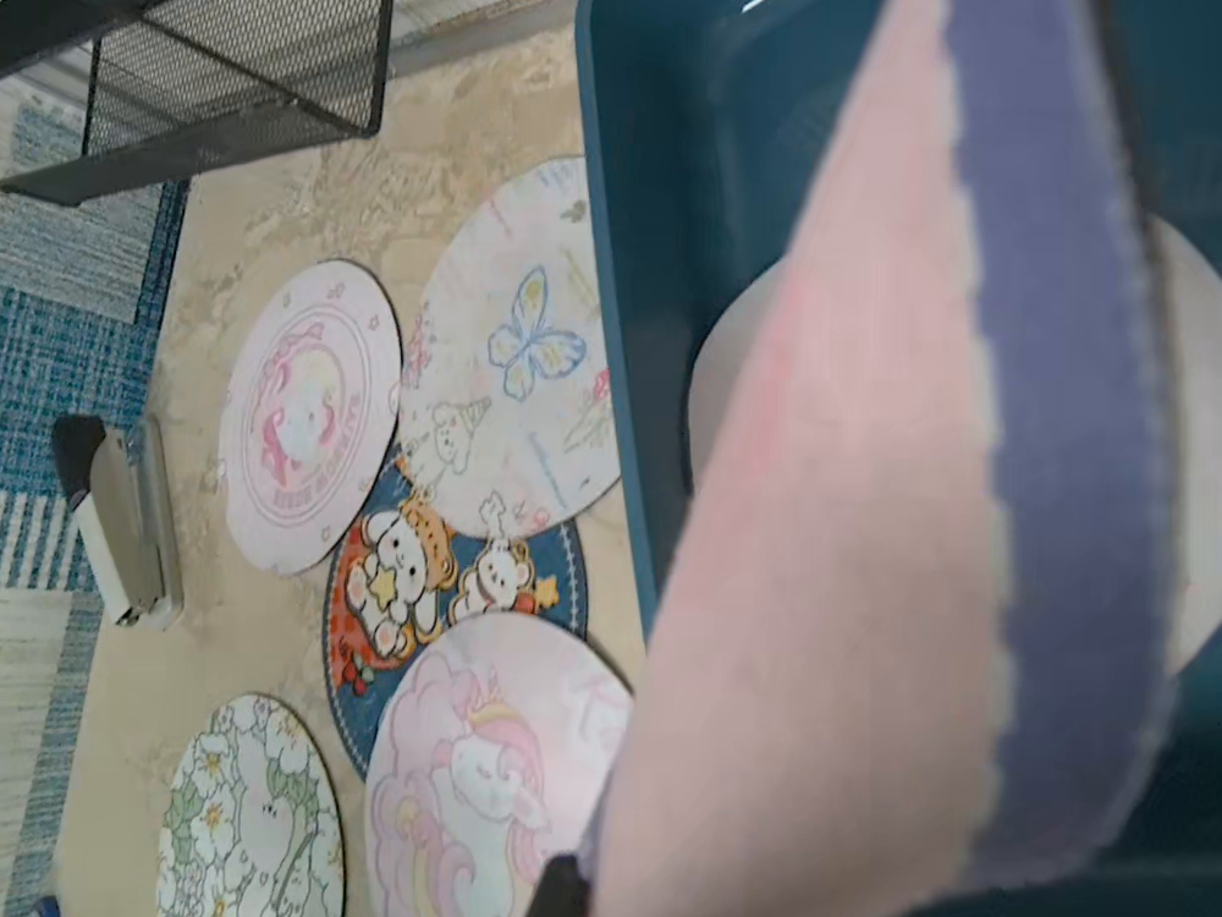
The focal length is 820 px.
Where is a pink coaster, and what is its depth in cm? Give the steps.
Pixel: (313, 383)
Opposite edges: (259, 565), (356, 265)
Apparent size = √((356 - 259)² + (565 - 265)²) = 315 px
Real size ≈ 18.1 cm
Distance from the camera = focal length · real size / apparent size = 820 · 18.1 / 315 = 47.1 cm
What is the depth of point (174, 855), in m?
0.507
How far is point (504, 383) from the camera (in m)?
0.410
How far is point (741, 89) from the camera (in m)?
0.354
